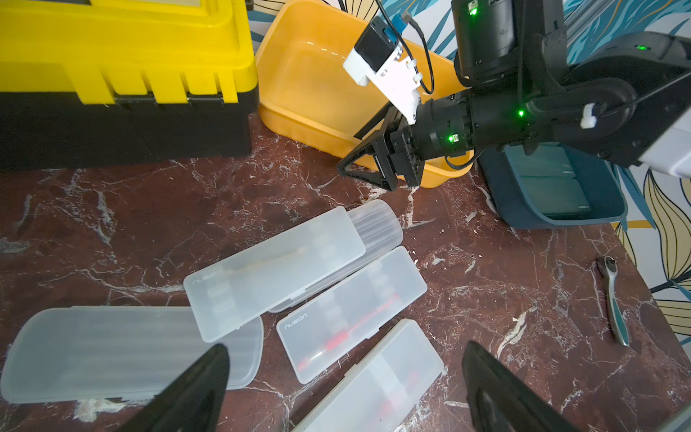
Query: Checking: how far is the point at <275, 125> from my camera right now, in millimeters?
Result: 360
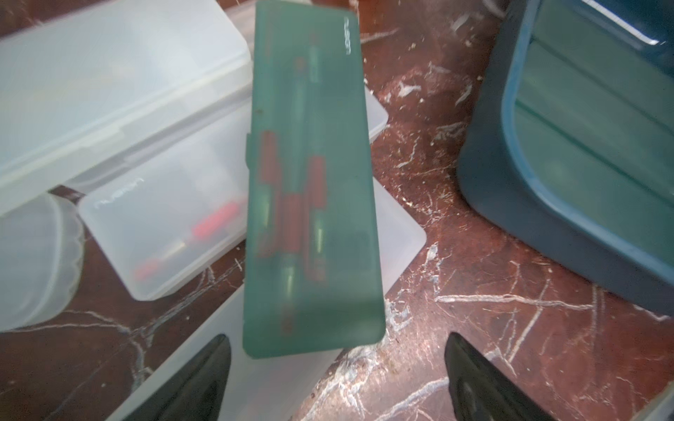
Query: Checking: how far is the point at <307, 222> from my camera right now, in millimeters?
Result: 129
